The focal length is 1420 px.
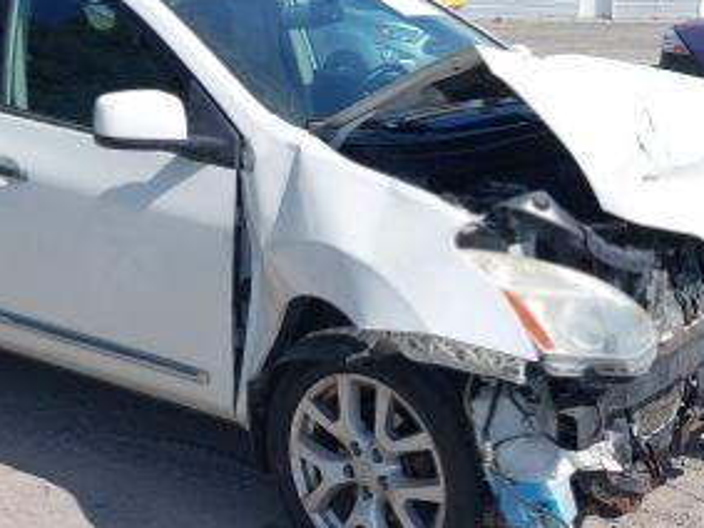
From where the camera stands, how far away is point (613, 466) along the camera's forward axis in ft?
12.9

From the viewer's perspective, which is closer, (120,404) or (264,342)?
(264,342)

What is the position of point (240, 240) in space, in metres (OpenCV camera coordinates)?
(-0.34, -0.07, 4.32)

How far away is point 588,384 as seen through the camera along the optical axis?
3.75 m

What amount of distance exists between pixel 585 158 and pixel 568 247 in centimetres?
27

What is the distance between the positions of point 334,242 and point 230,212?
0.46m

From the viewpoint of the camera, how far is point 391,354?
12.7 feet

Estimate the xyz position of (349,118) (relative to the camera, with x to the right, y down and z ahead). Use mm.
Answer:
(-9, -448, 4377)

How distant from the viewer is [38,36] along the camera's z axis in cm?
507

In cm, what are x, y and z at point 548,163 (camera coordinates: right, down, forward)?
(61, -31, 445)

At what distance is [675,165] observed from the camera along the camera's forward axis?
13.9 feet

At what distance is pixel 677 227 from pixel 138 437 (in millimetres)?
2331

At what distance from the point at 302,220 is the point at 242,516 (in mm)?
1158

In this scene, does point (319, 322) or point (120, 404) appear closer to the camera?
point (319, 322)

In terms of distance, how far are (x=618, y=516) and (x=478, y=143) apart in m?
1.23

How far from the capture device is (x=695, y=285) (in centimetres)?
432

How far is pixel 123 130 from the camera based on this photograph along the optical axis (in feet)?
13.9

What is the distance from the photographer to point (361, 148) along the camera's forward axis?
440cm

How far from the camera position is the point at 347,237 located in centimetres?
400

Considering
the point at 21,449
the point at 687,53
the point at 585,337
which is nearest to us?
the point at 585,337

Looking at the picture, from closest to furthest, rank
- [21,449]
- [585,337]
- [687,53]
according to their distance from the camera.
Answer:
[585,337], [21,449], [687,53]

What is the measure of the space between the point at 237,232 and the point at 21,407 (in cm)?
188
